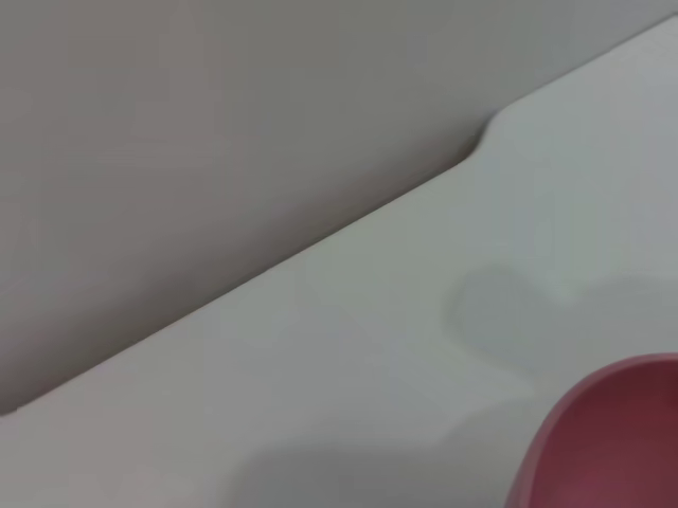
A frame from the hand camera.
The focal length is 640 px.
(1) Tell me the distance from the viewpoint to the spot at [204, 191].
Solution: 35 cm
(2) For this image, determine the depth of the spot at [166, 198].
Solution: 34 cm
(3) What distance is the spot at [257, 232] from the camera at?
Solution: 39 cm
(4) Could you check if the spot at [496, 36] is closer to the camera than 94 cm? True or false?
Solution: true
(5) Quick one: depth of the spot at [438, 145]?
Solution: 44 cm
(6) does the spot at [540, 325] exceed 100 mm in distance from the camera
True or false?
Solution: true
